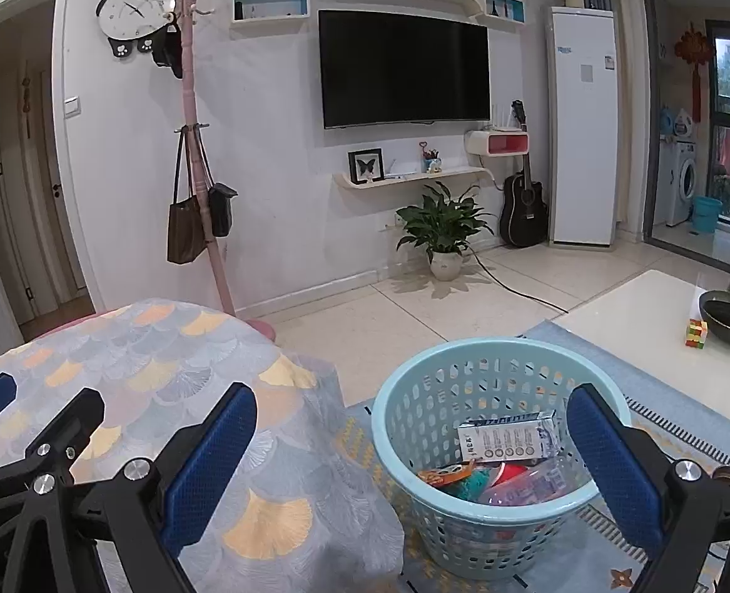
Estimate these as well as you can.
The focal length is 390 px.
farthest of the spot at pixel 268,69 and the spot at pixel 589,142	spot at pixel 589,142
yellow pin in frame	N.
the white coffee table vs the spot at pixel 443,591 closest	spot at pixel 443,591
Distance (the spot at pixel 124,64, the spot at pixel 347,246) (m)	1.5
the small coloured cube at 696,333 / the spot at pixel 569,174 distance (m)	1.8
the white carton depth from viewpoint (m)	0.4
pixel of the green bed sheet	No green bed sheet visible.
